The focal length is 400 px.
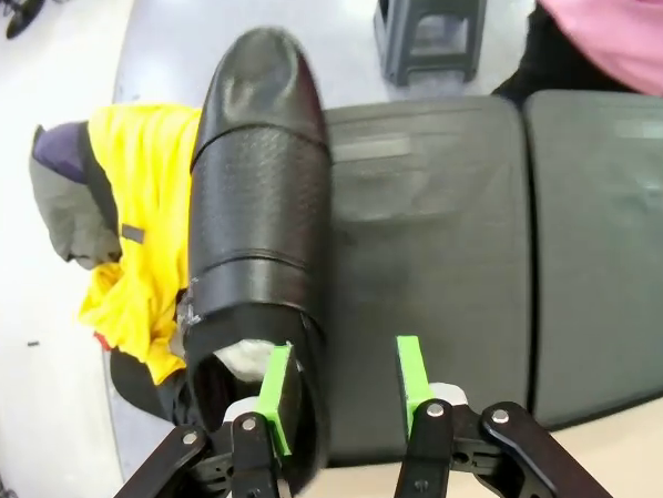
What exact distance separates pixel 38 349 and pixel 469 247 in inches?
73.02

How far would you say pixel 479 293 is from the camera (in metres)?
0.251

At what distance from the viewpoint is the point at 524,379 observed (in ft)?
0.846

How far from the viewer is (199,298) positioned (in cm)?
18.3

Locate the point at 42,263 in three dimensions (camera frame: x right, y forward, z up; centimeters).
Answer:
(-127.2, 144.8, -5.8)

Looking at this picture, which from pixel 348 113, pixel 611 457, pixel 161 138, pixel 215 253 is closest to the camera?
pixel 215 253

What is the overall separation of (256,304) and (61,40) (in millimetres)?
2369

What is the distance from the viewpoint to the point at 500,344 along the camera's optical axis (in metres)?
0.255

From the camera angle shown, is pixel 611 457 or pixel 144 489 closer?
pixel 144 489

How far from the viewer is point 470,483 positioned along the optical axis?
320 millimetres

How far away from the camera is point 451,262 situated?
0.819 feet

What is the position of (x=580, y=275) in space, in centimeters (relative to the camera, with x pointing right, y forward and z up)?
(17.5, 24.5, -1.8)

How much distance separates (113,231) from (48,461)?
1491 mm

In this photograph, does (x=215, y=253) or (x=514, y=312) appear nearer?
(x=215, y=253)

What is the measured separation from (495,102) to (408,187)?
80 mm

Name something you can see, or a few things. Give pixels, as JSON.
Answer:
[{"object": "finely pebbled black band", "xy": [256, 193]}]

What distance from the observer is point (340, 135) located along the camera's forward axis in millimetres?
242

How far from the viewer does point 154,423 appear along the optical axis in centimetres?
128.6
